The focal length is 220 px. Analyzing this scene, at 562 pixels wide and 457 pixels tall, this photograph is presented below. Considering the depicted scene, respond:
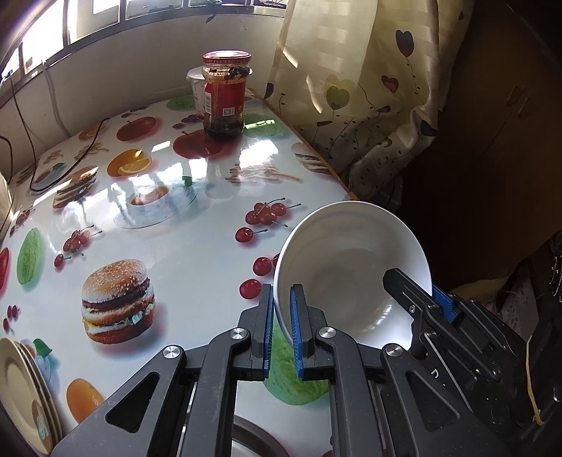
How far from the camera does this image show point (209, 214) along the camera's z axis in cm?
22.6

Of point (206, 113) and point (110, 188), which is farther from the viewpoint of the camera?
point (206, 113)

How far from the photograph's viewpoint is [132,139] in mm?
280

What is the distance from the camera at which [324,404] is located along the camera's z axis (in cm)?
14.3

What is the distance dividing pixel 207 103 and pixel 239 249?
212mm

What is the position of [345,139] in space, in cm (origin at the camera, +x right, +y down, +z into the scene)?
(14.4, -20.8, 41.9)

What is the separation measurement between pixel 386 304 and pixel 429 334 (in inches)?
2.63

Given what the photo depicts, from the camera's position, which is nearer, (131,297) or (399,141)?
(131,297)

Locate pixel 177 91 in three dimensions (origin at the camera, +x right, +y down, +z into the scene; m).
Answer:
(-0.237, -0.333, 0.376)

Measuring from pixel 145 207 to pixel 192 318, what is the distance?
14.2 cm

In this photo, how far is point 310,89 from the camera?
366 millimetres

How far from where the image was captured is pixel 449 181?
58.6cm

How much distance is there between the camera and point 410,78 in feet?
1.022

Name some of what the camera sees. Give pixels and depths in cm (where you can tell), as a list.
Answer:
- patterned curtain (357, 87): 35.3 cm
- red-lidded jar (225, 95): 23.7 cm
- white cup (197, 87): 27.6 cm
- white bowl (351, 267): 15.6 cm
- black cable (83, 155)
- fruit-print table (182, 224): 21.4 cm

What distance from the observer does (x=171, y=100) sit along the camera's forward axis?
1.203 ft

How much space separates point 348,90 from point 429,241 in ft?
2.235

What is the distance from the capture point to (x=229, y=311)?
0.177 meters

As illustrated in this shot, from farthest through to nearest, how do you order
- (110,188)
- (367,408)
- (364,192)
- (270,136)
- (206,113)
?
(364,192) → (270,136) → (206,113) → (110,188) → (367,408)
